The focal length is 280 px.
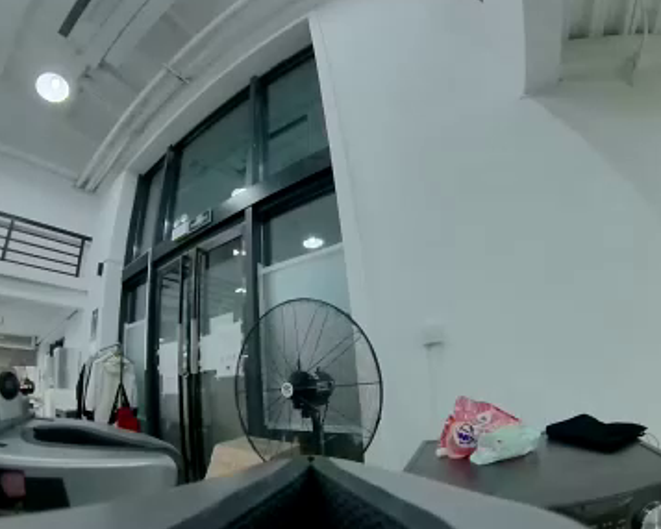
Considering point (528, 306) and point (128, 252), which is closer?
point (528, 306)

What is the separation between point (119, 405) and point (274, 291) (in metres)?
2.03

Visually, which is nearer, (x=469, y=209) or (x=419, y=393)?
(x=419, y=393)

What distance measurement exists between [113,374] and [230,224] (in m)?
1.95

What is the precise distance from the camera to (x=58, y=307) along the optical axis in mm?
3252

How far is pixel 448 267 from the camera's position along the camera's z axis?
49.36 inches

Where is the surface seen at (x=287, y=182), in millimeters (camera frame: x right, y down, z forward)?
(-339, -678, 2283)

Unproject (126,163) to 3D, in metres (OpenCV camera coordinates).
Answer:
(-3.178, -1.753, 3.841)

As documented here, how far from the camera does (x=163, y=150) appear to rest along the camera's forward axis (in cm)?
386.7

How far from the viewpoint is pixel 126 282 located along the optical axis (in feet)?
10.76

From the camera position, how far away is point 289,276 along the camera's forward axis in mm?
2101

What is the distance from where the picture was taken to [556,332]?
95.8cm

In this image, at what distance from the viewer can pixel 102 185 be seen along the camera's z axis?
4.05m

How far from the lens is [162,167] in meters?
3.94

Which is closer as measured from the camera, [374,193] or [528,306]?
[528,306]

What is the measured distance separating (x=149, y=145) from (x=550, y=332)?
4.90 metres

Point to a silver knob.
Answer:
(656, 522)

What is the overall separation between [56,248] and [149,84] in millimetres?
2845
